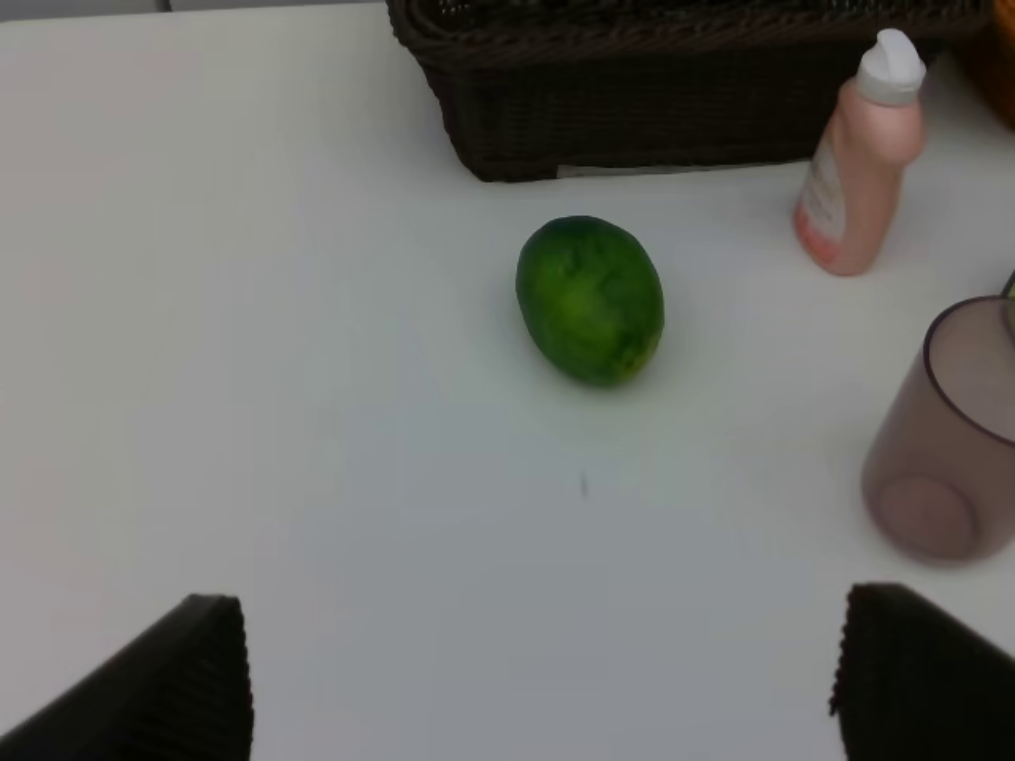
Q: Imagine someone sliding the dark basket @ (682, 81) over to the pink bottle. Right or left, in the image?
A: Right.
Q: Relative position in the image: is the cup right or left of the green fruit @ (590, 303)?
A: Right.
Q: In this photo, which way must the green fruit @ (590, 303) travel vertically to reach the dark basket @ (682, 81): up or down?
A: Up.
Q: If the gripper fingers can only open to 4 inches, is the pink bottle narrow enough to fit between them? (yes/no)
A: Yes.
Q: If the gripper fingers can only open to 4.9 inches, is the green fruit @ (590, 303) too wide to fit between them? (yes/no)
A: No.
Q: Picture-wise, is the green fruit @ (590, 303) up or down from the cup?
A: Up.
